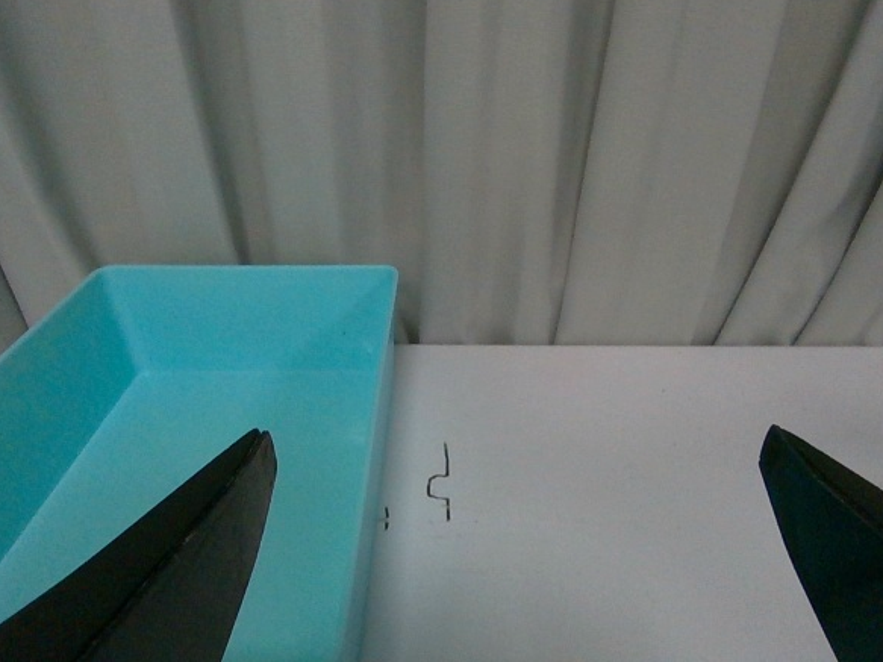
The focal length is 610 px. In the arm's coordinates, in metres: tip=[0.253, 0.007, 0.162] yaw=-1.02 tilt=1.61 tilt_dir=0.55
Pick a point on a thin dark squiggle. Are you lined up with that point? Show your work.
Thin dark squiggle: at (430, 480)
Where the gripper would land if lowered vertically: below the image
Offset right in the image ≈ -0.019 m
Offset up in the image ≈ 0.240 m
Image right, in the arm's axes = (cos(yaw), sin(yaw)) = (cos(-1.02), sin(-1.02)) = (0.523, -0.852)
Image up, in the arm's axes = (-sin(yaw), cos(yaw)) = (0.852, 0.523)
Move = offset right × image right + offset up × image up = -0.019 × (0.523, -0.852) + 0.240 × (0.852, 0.523) = (0.195, 0.142) m
New position = tip + move = (0.253, 0.007) + (0.195, 0.142) = (0.448, 0.149) m
Distance to move = √(0.195² + 0.142²) = 0.241 m
Lined up (within 0.02 m)? 0.241 ≥ 0.02, so no
